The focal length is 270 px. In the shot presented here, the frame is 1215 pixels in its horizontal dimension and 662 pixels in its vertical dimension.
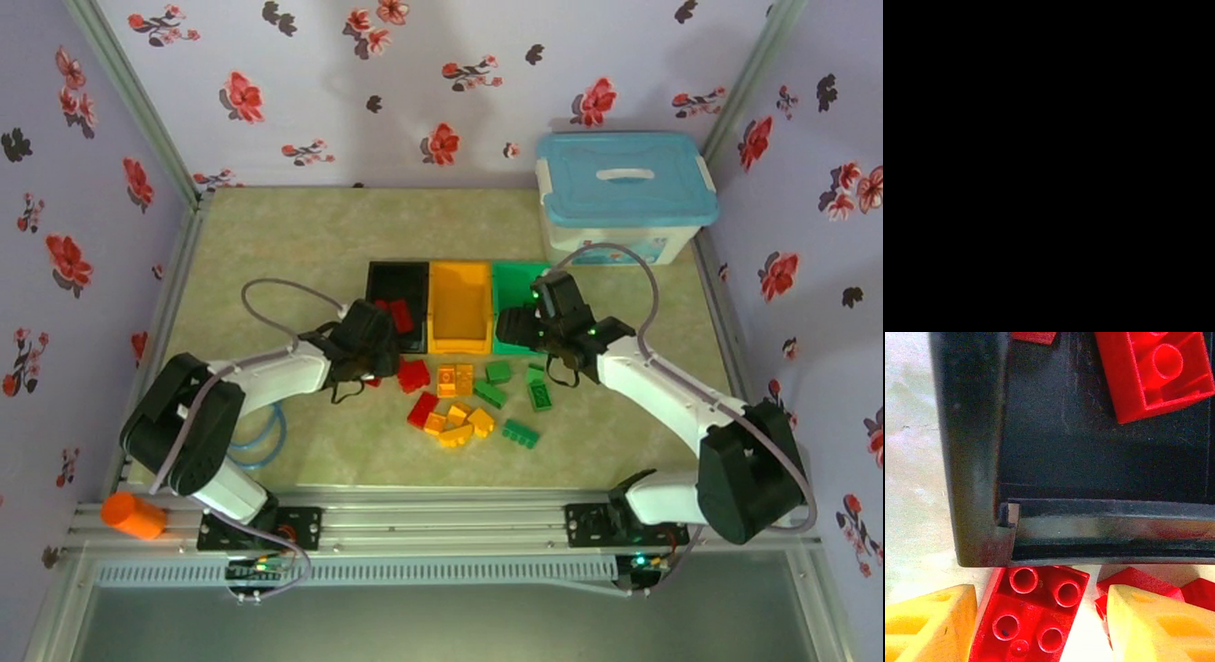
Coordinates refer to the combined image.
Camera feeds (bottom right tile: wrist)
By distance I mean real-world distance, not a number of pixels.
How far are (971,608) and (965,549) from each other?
31 millimetres

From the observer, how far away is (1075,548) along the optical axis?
80mm

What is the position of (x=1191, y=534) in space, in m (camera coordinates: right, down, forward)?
(0.044, 0.012, 0.085)

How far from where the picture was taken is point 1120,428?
119 mm

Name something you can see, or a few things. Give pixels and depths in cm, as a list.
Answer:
- red brick (1028, 621): 9.1 cm

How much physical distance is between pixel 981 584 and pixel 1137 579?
0.064 metres

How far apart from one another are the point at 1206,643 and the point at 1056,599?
0.153 ft

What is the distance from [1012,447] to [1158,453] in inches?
2.59

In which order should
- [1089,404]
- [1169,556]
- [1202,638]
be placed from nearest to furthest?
[1202,638] → [1169,556] → [1089,404]

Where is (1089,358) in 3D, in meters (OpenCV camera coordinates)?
(0.016, -0.059, 0.115)

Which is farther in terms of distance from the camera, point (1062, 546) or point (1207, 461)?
point (1207, 461)

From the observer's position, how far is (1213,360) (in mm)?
125

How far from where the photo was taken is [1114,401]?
11.3cm

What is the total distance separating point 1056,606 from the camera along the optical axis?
94 millimetres

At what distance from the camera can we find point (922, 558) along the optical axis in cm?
10.1

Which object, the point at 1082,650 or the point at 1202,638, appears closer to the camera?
the point at 1202,638

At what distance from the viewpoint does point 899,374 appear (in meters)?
0.100

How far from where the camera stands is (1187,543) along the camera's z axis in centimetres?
9.0
